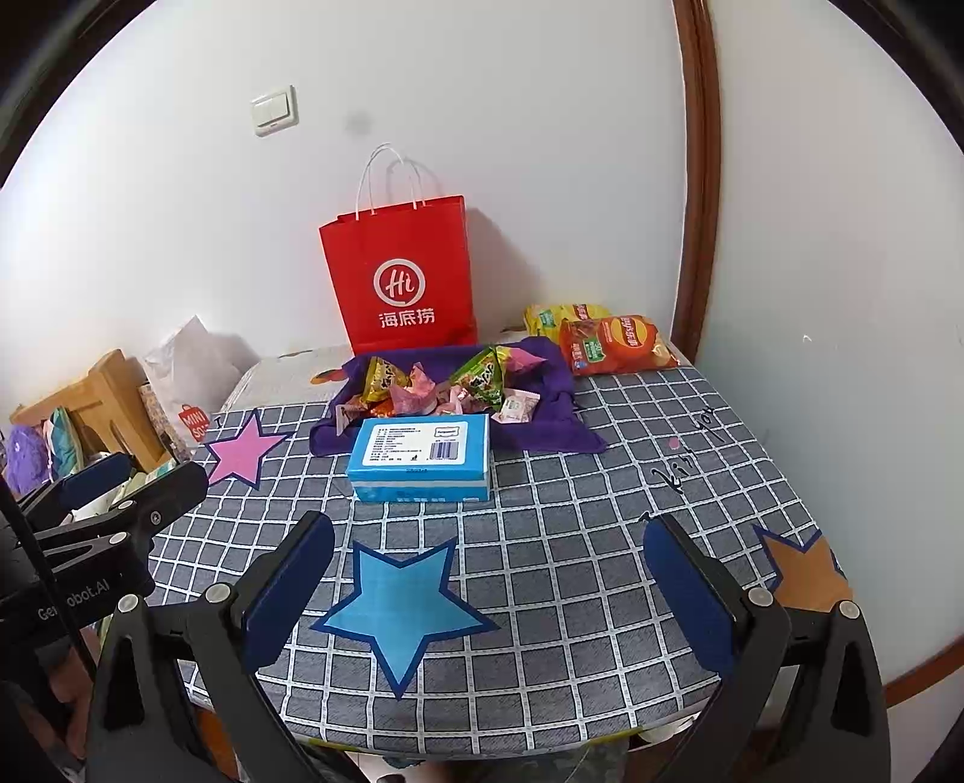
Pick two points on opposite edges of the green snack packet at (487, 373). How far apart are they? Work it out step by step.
Actual size ≈ 6.1 cm
Endpoints: (472, 396), (497, 358)
Apparent size = √((497 − 472)² + (396 − 358)²) = 45 px
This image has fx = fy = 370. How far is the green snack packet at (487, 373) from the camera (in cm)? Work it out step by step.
Depth = focal length × actual size ÷ apparent size = 370 × 6.1 ÷ 45 = 50.2 cm
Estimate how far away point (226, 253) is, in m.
0.572
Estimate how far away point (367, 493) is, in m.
0.398
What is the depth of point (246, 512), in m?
0.395
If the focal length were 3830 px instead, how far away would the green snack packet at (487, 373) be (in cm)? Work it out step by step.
Depth = focal length × actual size ÷ apparent size = 3830 × 6.1 ÷ 45 = 519.2 cm
